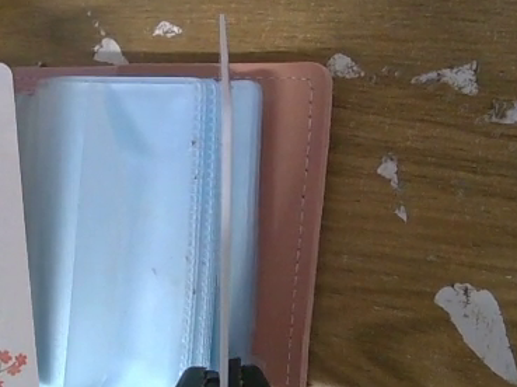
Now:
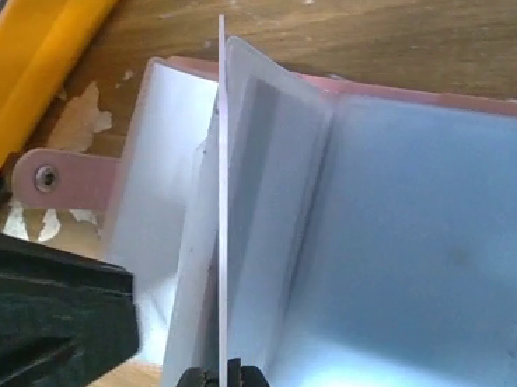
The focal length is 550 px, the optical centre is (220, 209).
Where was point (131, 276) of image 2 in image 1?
moved
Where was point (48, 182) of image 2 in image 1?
moved
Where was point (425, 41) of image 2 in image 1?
out of view
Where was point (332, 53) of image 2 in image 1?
out of view
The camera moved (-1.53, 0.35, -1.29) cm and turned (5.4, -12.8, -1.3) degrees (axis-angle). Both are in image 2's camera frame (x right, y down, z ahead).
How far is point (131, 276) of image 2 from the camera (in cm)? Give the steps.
Same point in image 1: it moved, so can't triangulate
Depth by eye ≈ 14.7 cm
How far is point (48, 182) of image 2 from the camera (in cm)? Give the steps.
Same point in image 1: it moved, so can't triangulate
Depth by eye ≈ 19.1 cm
